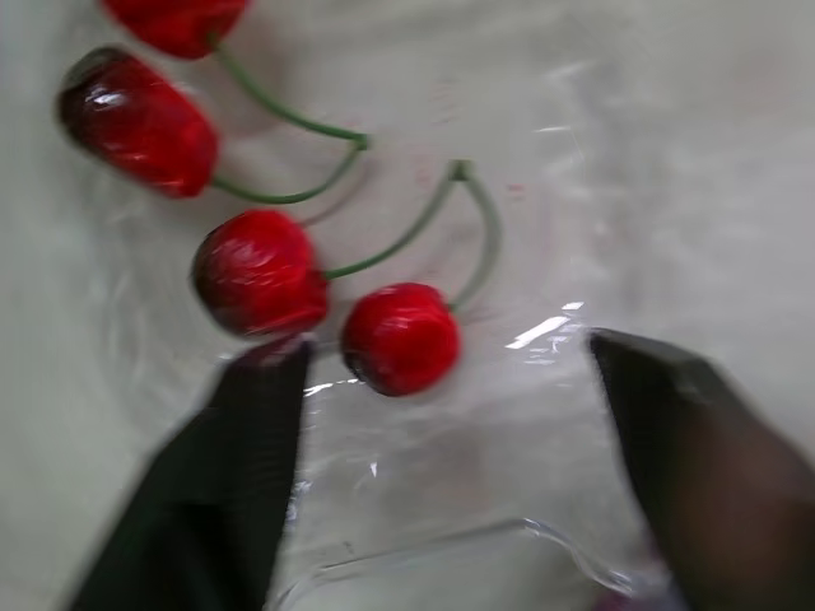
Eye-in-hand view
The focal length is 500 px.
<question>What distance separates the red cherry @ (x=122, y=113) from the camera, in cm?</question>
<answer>I'd say 11 centimetres.</answer>
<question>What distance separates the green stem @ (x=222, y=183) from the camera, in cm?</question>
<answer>I'd say 13 centimetres.</answer>
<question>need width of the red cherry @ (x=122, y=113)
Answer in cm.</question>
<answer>About 2 centimetres.</answer>
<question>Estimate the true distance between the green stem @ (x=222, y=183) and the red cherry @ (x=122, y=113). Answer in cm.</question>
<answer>Approximately 3 centimetres.</answer>
